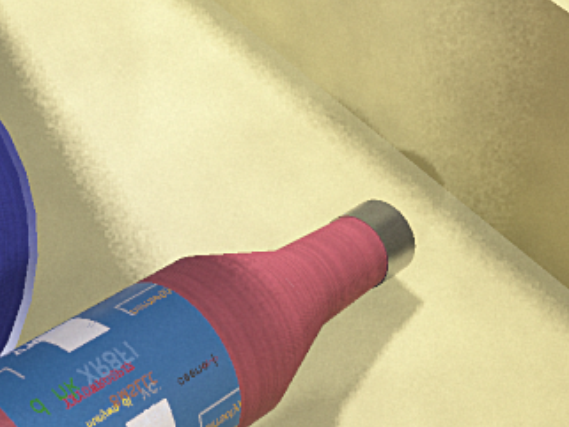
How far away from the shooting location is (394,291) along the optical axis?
1.624 ft

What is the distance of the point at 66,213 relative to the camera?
0.499 meters

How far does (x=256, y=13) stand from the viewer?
22.07 inches

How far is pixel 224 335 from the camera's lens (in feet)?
1.289

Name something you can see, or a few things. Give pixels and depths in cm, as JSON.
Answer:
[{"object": "bottle", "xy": [85, 420], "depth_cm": 35.3}]

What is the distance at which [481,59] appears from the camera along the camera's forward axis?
470mm

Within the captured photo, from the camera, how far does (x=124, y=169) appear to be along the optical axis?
1.693ft
